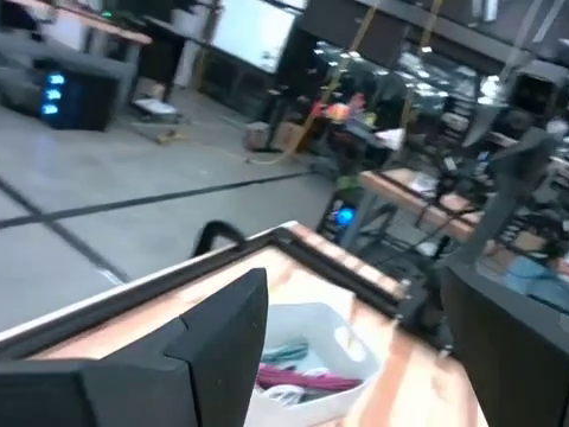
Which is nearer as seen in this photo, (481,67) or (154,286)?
(154,286)

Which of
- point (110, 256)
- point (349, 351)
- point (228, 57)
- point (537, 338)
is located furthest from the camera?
point (228, 57)

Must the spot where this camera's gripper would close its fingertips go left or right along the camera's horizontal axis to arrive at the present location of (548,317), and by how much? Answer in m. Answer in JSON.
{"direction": "right", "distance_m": 0.029}

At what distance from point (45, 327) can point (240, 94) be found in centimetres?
529.7

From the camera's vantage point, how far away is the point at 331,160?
4.874 metres

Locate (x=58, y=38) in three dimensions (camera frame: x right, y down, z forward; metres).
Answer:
(-1.789, -1.393, 3.223)

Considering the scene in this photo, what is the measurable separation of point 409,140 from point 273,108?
5.649ft

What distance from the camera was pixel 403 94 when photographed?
440.1 centimetres

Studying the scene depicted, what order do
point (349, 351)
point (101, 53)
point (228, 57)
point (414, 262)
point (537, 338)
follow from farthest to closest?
point (228, 57)
point (101, 53)
point (414, 262)
point (349, 351)
point (537, 338)

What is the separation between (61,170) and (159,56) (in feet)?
6.369

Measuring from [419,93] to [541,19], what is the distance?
4.751 ft

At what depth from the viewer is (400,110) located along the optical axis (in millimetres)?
4451

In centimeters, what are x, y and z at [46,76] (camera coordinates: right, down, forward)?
(-173.2, -100.3, 297.1)

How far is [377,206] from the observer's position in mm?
2544

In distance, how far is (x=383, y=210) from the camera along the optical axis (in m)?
2.893

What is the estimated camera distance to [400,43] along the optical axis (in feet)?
14.234

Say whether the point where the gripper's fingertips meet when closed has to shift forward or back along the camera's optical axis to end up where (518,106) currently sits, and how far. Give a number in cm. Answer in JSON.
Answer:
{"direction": "forward", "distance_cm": 31.1}

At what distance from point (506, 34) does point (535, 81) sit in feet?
14.950

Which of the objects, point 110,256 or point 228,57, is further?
point 228,57

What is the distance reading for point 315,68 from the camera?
4.579 metres

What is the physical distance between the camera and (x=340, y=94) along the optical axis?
453.6cm

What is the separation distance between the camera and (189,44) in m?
4.295

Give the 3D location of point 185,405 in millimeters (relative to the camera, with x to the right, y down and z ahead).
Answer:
(-15, 29, 59)

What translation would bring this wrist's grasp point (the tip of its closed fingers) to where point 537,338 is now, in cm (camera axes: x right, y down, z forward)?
(2.3, 0.2, -4.6)

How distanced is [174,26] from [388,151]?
2489 mm

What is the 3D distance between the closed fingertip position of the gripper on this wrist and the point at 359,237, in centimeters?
257.2

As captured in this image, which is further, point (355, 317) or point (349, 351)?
point (355, 317)
